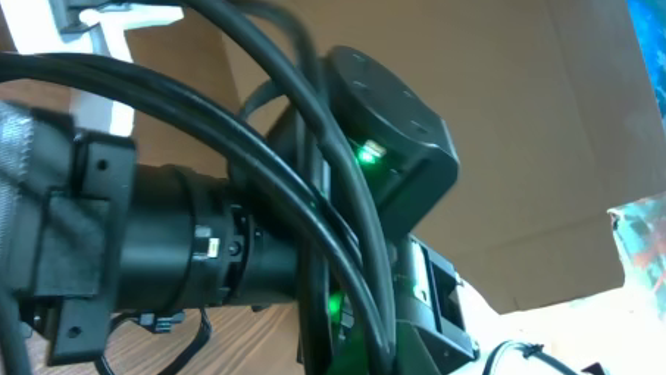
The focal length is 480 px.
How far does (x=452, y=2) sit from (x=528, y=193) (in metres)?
0.404

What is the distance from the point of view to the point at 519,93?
2.925ft

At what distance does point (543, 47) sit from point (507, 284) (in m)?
0.469

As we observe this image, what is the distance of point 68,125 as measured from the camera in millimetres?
135

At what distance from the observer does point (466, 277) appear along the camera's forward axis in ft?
3.062

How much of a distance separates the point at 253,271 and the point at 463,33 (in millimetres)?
835

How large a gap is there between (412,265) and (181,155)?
578 mm

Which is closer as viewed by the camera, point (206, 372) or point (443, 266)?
point (443, 266)

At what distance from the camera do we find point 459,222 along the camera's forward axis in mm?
930

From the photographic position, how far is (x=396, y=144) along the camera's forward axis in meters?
0.166

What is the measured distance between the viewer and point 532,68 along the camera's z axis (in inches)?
34.78

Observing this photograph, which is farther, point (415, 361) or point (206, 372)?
point (206, 372)

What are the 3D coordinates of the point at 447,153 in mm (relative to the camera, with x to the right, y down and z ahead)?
(44, -13, 178)

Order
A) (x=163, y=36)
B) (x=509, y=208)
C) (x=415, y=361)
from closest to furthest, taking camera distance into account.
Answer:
1. (x=415, y=361)
2. (x=163, y=36)
3. (x=509, y=208)

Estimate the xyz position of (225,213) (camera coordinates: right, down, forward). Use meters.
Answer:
(-0.040, 0.010, 0.188)

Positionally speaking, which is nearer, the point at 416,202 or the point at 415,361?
the point at 415,361

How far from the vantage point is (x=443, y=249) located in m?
0.939

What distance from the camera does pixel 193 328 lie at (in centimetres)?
65.8

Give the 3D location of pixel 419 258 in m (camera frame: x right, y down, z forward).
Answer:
(0.048, 0.038, 0.256)

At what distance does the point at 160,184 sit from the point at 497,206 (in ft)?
2.728

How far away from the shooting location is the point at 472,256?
3.043ft

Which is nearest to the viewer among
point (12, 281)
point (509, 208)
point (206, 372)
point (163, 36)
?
point (12, 281)

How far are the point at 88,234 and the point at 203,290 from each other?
58 millimetres
